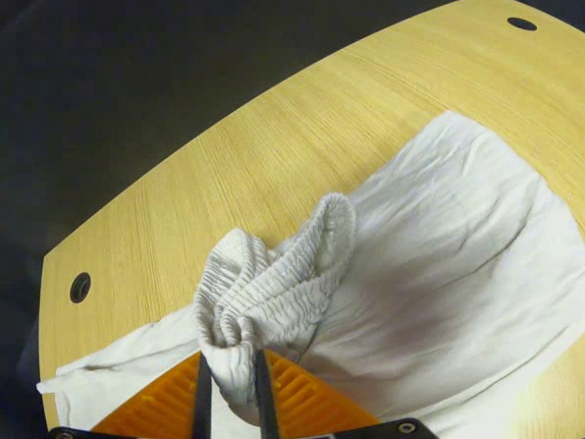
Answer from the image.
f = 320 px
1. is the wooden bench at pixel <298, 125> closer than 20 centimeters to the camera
Nope.
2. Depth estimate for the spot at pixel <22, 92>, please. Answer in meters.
0.237 meters.
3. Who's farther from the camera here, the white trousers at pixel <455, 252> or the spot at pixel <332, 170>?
The spot at pixel <332, 170>.
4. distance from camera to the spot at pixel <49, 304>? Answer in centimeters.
44.9 centimeters.
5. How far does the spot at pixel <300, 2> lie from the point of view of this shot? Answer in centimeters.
32.0 centimeters.
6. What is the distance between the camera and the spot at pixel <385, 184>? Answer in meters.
0.270 meters.
